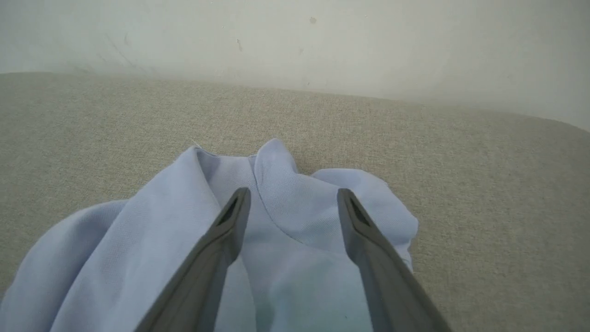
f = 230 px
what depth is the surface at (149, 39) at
40.9cm.
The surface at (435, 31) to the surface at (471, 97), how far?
It's about 15.2cm.
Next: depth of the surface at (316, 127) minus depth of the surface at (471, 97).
Roughly -11.5cm.
